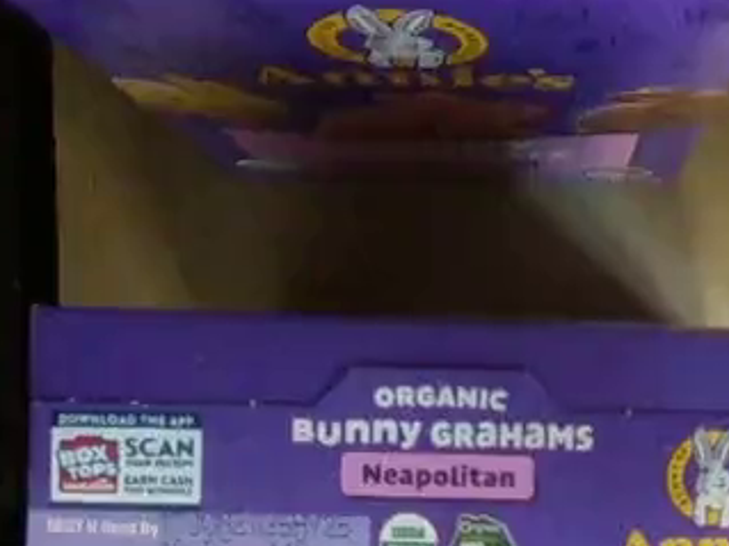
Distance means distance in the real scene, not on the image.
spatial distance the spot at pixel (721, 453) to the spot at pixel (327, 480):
6.4 cm
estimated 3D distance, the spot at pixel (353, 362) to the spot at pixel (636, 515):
5.2 cm
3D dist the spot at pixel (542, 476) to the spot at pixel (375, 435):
2.8 cm
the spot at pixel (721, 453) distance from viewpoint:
21.7 cm
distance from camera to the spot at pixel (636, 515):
21.8 cm
